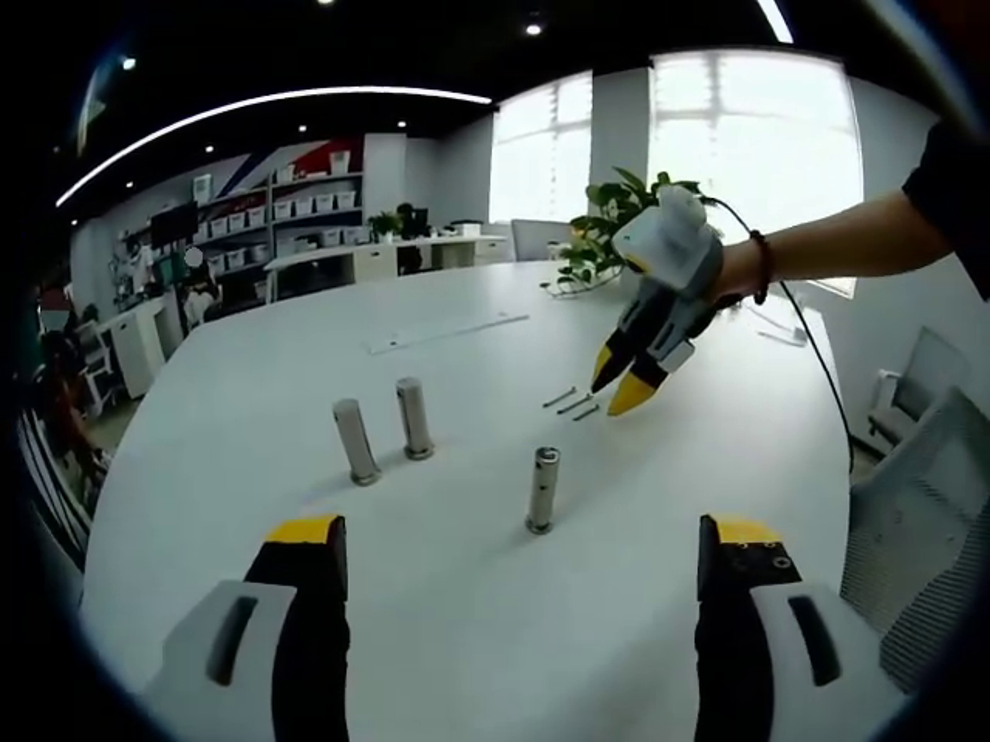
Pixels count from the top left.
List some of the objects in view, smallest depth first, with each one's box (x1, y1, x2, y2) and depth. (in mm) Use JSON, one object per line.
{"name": "metal cylinder", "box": [526, 447, 560, 535], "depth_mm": 190}
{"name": "metal cylinder", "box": [333, 399, 381, 485], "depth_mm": 198}
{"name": "metal cylinder", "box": [396, 377, 435, 461], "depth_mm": 229}
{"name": "green potted plant", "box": [557, 167, 712, 292], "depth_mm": 774}
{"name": "white desk", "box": [265, 235, 506, 303], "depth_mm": 2560}
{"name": "green potted plant", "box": [368, 212, 402, 243], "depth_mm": 2978}
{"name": "white storage bin", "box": [274, 201, 292, 221], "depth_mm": 3479}
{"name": "white storage bin", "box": [329, 150, 351, 175], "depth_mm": 3784}
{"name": "white storage bin", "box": [336, 190, 356, 210], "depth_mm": 4114}

